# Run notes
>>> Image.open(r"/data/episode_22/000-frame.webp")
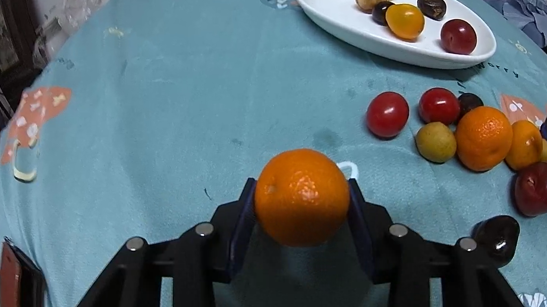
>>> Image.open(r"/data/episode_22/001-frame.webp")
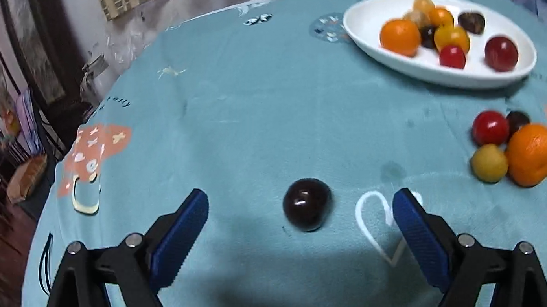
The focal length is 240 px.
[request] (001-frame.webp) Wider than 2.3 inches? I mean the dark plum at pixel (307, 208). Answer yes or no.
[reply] no
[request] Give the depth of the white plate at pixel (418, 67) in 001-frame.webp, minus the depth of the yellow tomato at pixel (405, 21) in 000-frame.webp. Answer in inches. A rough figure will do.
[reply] -1 inch
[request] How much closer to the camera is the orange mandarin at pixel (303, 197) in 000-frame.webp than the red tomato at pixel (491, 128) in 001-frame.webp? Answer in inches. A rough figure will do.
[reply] 2 inches
